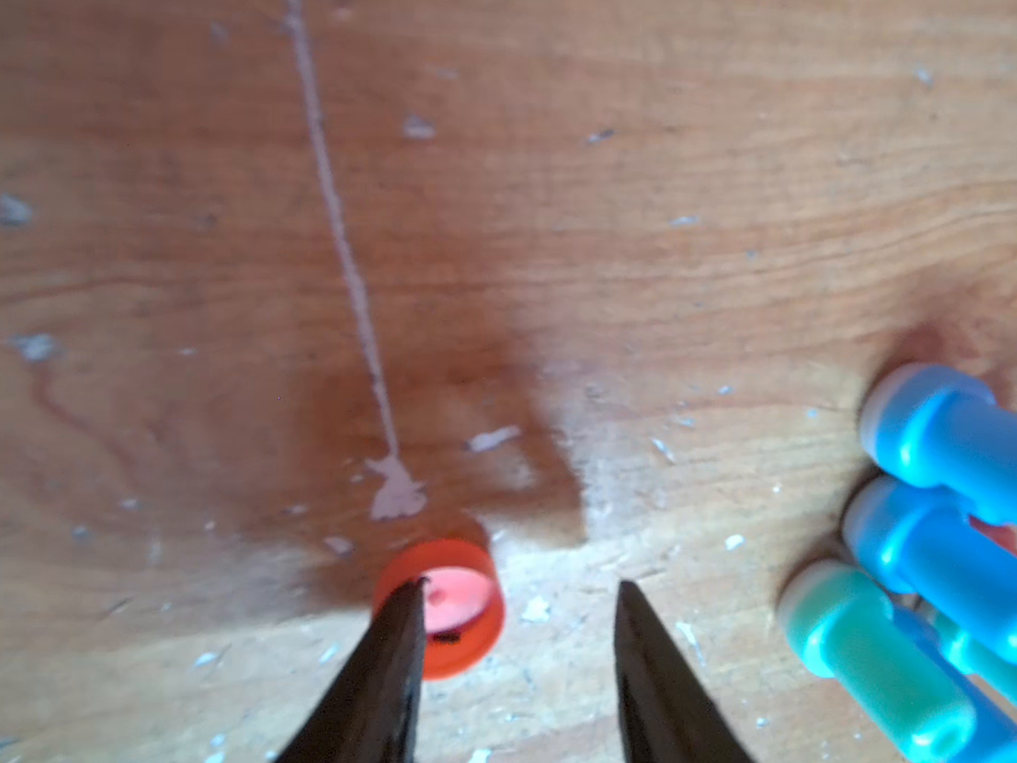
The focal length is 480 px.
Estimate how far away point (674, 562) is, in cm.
11.4
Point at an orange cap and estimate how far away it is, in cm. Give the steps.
Position in the image: (465, 602)
Opposite edges: (405, 550), (485, 655)
Apparent size = √((485 − 405)² + (655 − 550)²) = 132 px
True size ≈ 2.8 cm
Depth = focal length × true size ÷ apparent size = 480 × 2.8 ÷ 132 = 10.2 cm
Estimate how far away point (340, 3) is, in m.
0.066
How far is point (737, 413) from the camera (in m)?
0.105
